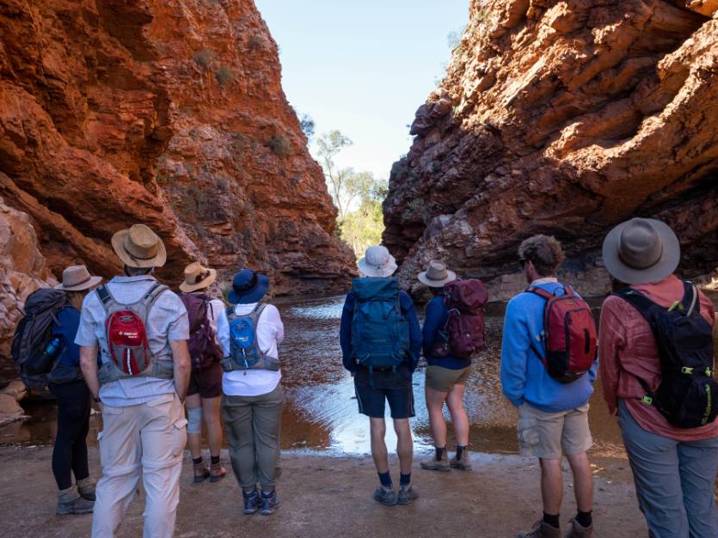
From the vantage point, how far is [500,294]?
23208mm

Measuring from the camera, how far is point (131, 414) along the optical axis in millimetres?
2596

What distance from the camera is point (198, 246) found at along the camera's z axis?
26.3 m

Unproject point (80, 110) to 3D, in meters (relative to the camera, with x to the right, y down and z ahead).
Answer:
(-7.31, -4.16, 13.30)

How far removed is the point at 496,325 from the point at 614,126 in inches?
395

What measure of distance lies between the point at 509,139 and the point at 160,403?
2198 cm

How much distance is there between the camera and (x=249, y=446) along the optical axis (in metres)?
3.37

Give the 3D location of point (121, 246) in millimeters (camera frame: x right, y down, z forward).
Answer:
(-1300, -123, 2764)

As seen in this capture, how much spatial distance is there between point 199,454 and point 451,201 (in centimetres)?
2282

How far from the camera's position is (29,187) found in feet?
38.7

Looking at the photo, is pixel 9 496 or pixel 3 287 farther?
pixel 3 287

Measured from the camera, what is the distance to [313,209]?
1354 inches

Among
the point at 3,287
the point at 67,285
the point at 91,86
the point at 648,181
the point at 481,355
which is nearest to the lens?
the point at 67,285

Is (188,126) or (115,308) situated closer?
(115,308)

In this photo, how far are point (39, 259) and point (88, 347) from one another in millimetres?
7779

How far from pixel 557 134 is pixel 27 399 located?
2009 centimetres

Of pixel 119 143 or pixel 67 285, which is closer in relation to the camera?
pixel 67 285

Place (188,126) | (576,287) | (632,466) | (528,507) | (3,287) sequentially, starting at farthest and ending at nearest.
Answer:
1. (188,126)
2. (576,287)
3. (3,287)
4. (528,507)
5. (632,466)

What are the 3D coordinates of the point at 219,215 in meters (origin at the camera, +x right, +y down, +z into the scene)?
(-7.61, -2.93, 27.50)

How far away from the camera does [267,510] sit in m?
3.35

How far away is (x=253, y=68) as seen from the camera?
111 ft

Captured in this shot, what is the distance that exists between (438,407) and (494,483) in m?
0.70

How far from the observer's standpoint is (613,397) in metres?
2.24
